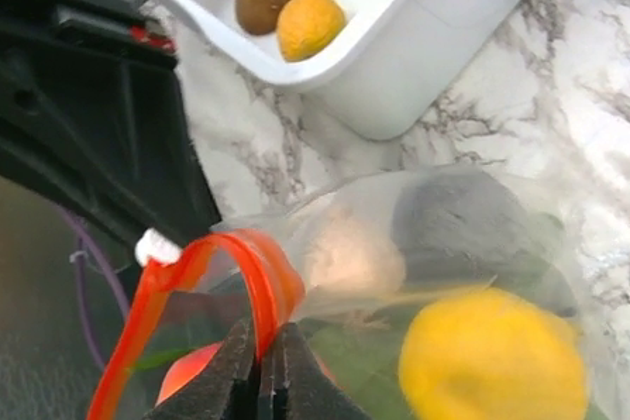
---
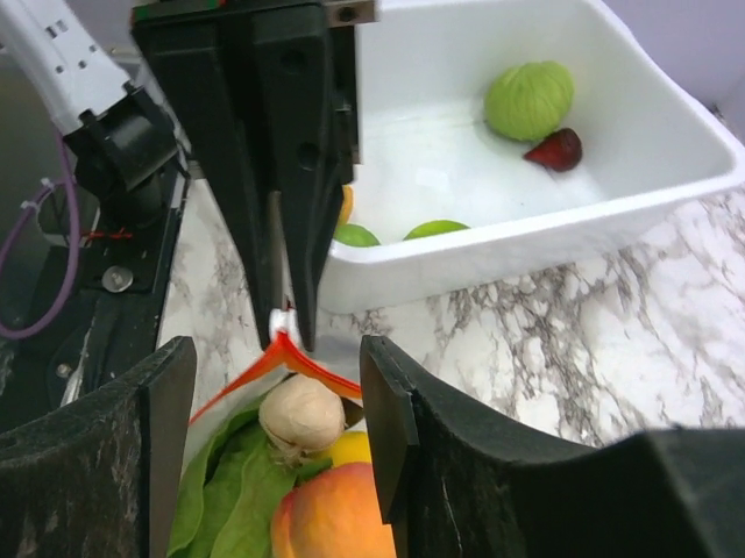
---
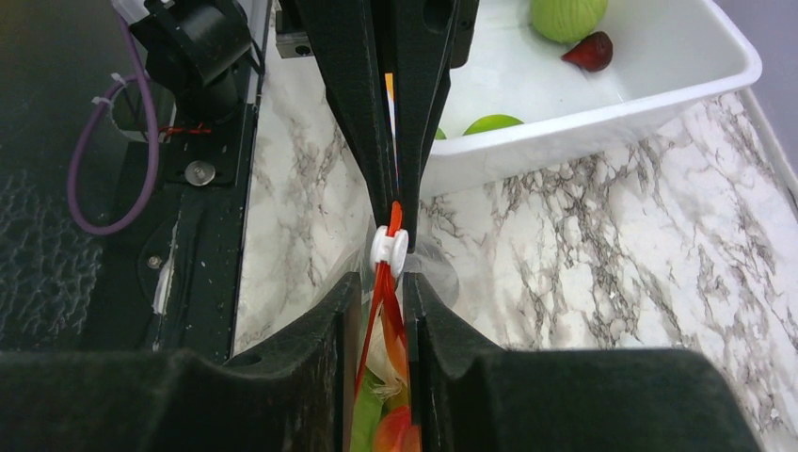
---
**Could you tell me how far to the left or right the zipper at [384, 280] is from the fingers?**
Should be 0.1 centimeters right.

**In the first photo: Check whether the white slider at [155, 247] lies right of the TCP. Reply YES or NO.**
NO

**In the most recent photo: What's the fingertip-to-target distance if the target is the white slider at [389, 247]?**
I'd put it at 2.1 centimeters.

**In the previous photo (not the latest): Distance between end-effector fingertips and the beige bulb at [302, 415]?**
Something like 9.5 centimeters.

